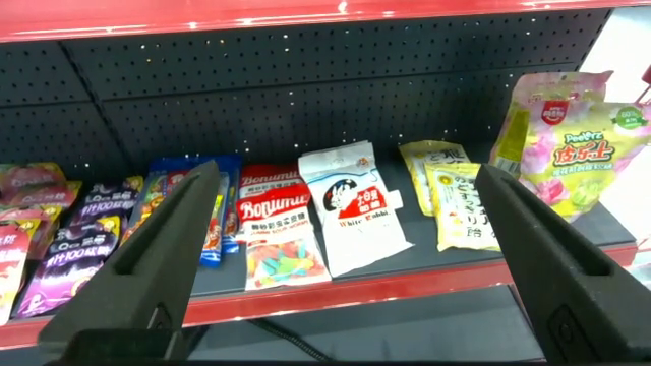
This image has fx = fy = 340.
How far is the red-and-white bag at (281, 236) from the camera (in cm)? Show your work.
Actual size ≈ 16.6 cm
Opposite edges: (275, 188), (288, 285)
Size in pixels = √((288 - 275)² + (285 - 188)²) = 98 px
Depth = focal length × actual size / size in pixels = 340 × 16.6 / 98 = 57.6 cm
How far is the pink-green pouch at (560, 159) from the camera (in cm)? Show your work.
Actual size ≈ 15.2 cm
Opposite edges: (523, 157), (626, 163)
Size in pixels = √((626 - 523)² + (163 - 157)²) = 103 px
Depth = focal length × actual size / size in pixels = 340 × 15.2 / 103 = 50.2 cm
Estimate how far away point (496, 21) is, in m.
0.559
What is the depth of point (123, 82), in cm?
55.3
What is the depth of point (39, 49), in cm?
50.5
